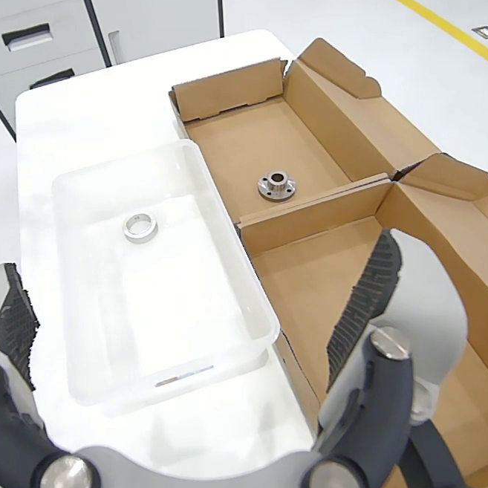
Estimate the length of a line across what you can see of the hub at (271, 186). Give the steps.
True size ≈ 5.6 cm
Edge pixels: (258, 186), (295, 186)
Size in pixels = 295 − 258 = 37 px
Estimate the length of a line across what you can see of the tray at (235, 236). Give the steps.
True size ≈ 31.0 cm
Edge pixels: (114, 158), (184, 394)
Size in pixels = √((184 − 114)² + (394 − 158)²) = 246 px
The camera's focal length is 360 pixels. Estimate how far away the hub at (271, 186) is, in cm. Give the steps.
Depth = focal length × true size / size in pixels = 360 × 5.6 / 37 = 54.5 cm
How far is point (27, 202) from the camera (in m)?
0.578
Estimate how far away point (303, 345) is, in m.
0.407
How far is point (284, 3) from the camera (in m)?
2.340
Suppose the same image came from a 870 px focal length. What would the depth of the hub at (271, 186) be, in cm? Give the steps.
Depth = focal length × true size / size in pixels = 870 × 5.6 / 37 = 131.7 cm
